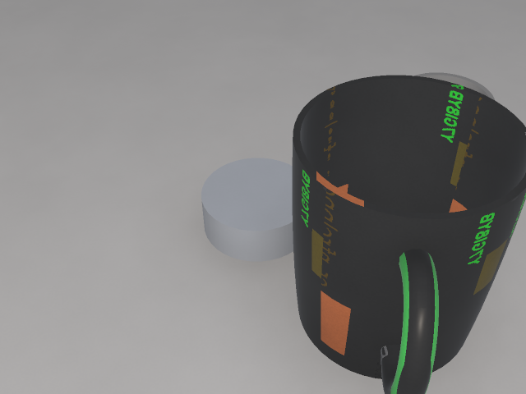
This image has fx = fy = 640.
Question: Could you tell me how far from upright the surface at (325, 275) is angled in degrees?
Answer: about 2 deg

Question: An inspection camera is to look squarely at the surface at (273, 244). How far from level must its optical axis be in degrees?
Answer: about 0 deg

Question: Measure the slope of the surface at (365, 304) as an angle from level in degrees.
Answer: about 88 deg

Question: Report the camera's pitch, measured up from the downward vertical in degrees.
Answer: about 48 deg

